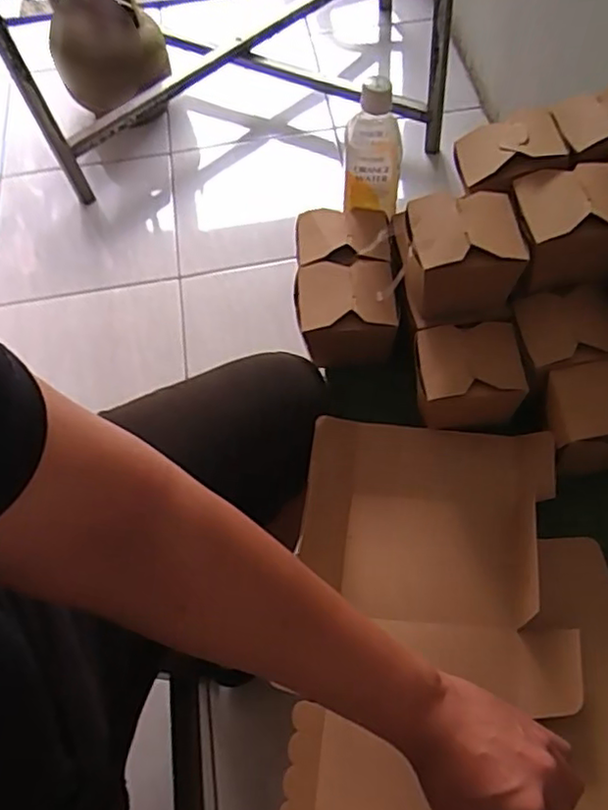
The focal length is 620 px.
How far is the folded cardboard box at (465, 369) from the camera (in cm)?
61.3
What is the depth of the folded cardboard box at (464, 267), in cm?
59.3
